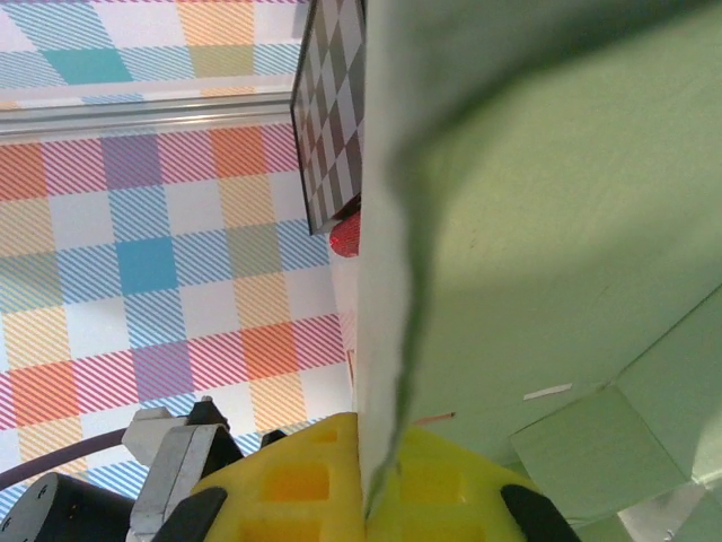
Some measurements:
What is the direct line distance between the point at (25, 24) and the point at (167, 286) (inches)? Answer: 15.2 in.
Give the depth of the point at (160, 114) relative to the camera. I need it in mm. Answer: 721 mm.
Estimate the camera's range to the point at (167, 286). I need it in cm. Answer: 73.0 cm.
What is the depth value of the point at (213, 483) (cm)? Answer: 6.5 cm.
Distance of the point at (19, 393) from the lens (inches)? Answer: 26.5 in.
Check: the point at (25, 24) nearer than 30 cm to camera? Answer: Nope.
